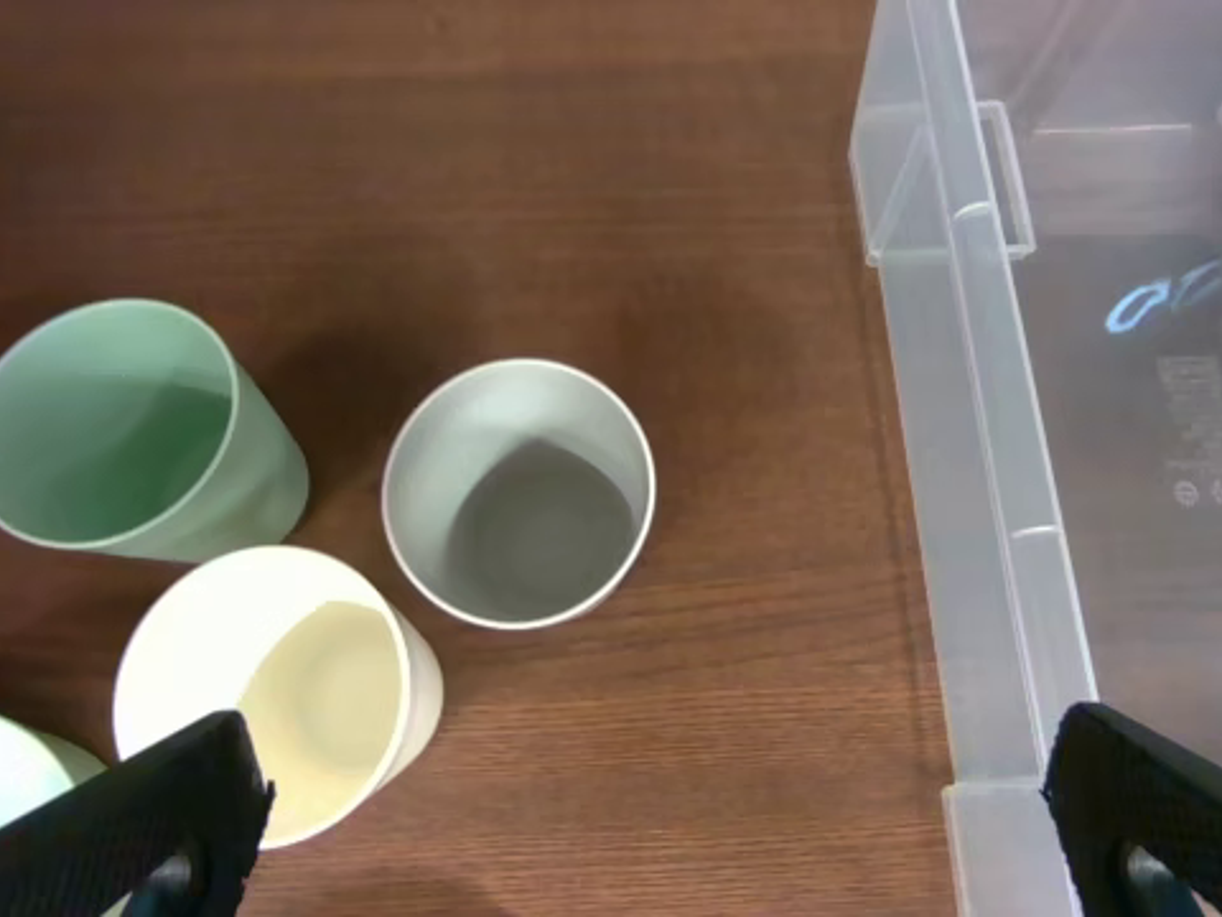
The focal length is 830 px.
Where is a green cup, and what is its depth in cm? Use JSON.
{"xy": [133, 454], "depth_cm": 29.7}
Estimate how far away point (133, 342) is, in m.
0.264
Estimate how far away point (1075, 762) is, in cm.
9.1
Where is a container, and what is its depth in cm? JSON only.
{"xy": [1167, 174], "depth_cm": 35.8}
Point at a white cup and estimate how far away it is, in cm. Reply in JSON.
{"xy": [518, 495], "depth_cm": 31.3}
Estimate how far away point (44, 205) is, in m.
0.362
